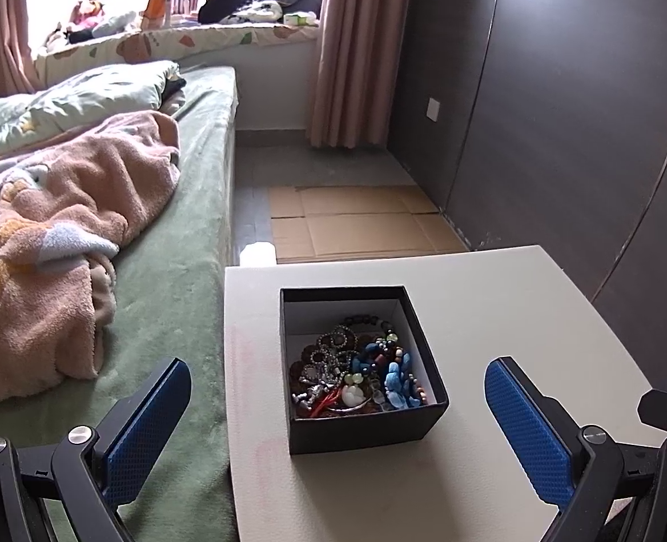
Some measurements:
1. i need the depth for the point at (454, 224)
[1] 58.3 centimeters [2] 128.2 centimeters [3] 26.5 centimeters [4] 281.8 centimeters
2
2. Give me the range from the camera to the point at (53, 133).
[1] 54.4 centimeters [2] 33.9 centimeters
1
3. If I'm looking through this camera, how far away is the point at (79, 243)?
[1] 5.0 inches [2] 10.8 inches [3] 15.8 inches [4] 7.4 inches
2
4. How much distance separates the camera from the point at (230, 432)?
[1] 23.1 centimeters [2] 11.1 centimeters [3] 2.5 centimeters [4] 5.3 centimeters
1
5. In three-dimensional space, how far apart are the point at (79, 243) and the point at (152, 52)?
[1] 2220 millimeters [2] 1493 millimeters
2
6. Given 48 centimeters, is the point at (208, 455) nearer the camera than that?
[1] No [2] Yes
2
